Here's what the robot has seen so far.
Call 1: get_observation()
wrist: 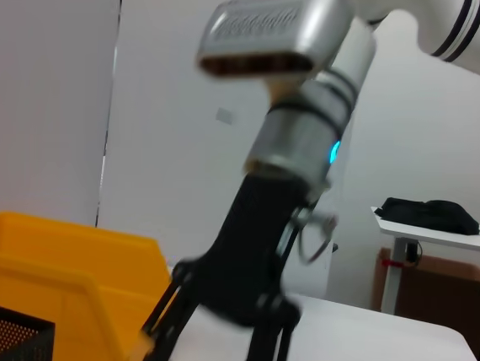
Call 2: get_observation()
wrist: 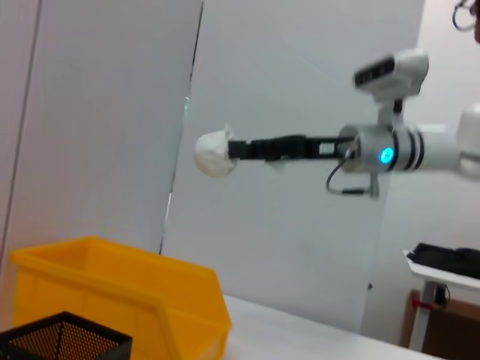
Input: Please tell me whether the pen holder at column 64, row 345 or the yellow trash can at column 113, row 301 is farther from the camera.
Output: the yellow trash can
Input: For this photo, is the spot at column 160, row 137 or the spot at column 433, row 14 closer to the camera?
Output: the spot at column 160, row 137
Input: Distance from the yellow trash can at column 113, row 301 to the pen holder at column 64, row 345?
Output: 0.08 m
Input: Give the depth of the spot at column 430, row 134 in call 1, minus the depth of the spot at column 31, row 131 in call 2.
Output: 2.07 m
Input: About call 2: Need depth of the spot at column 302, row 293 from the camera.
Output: 0.85 m
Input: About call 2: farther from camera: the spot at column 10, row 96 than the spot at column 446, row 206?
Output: no
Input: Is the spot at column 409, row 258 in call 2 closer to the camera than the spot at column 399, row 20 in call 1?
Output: yes
